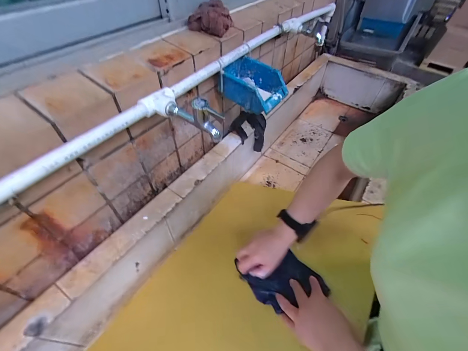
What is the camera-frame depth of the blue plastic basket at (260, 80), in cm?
61.6
